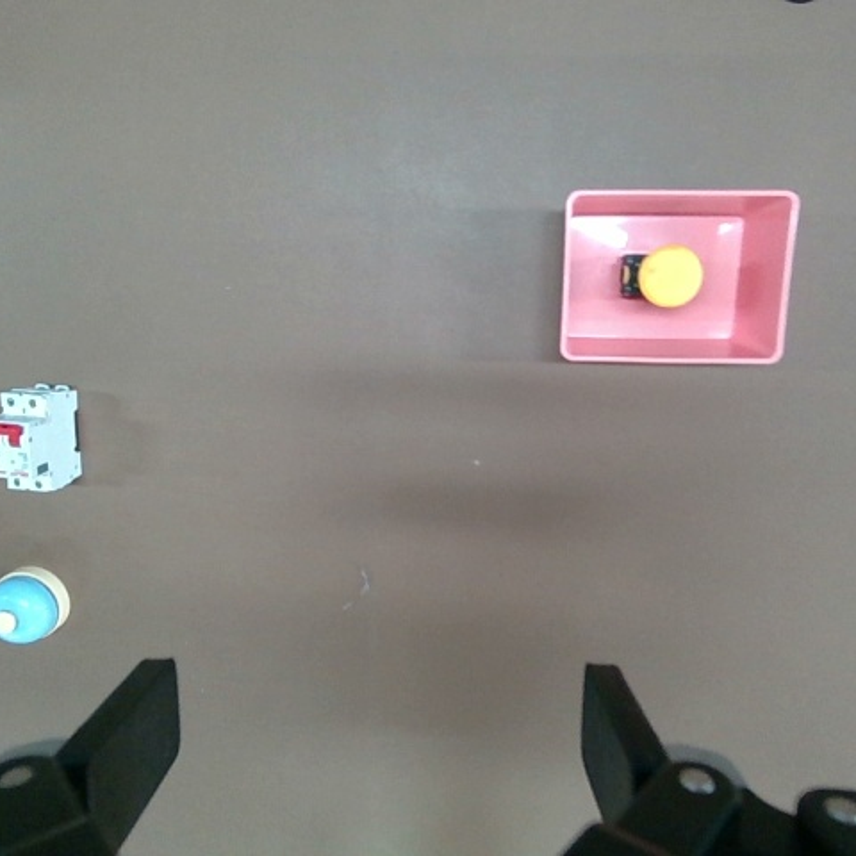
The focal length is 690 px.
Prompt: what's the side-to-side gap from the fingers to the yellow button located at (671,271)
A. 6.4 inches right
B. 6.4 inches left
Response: A. 6.4 inches right

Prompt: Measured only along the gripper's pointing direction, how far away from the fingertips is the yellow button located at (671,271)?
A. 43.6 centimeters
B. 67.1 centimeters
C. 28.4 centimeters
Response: C. 28.4 centimeters

